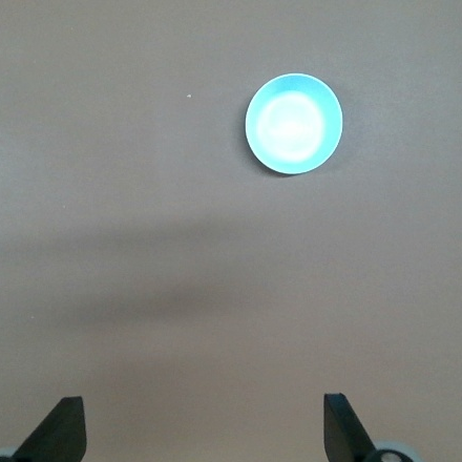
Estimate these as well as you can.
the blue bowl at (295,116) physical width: 12.3 centimeters
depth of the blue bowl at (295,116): 53.8 centimeters
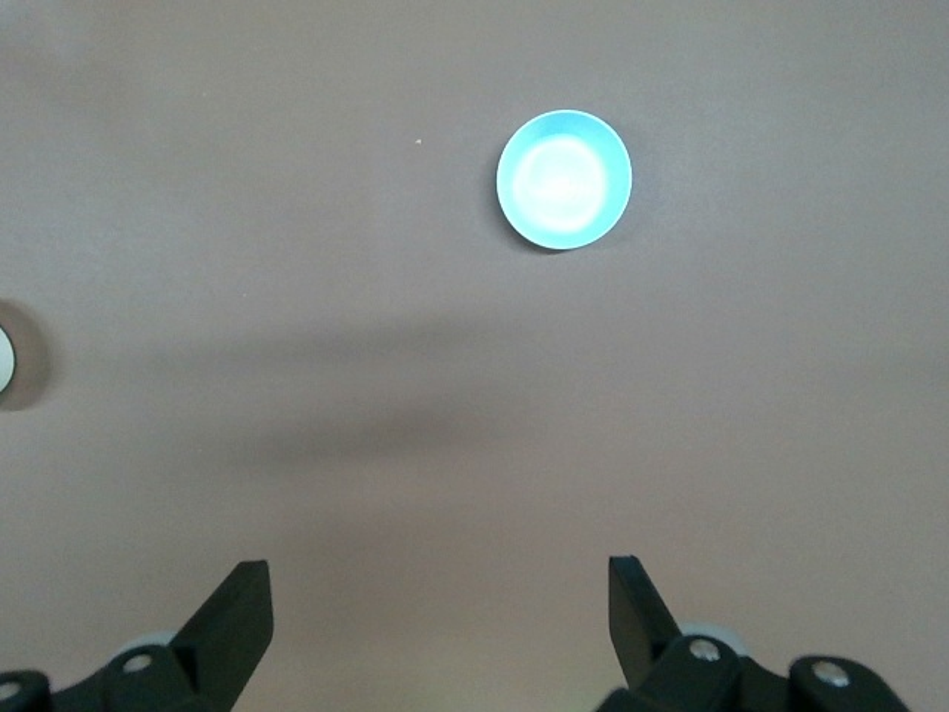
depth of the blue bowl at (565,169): 54.7 centimeters
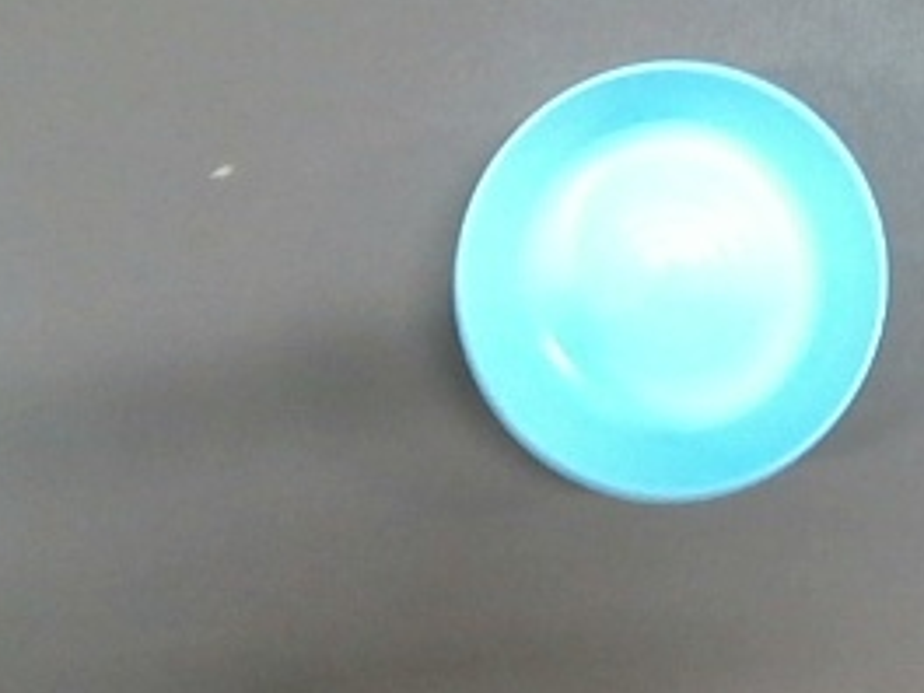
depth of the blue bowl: 41.9 centimeters
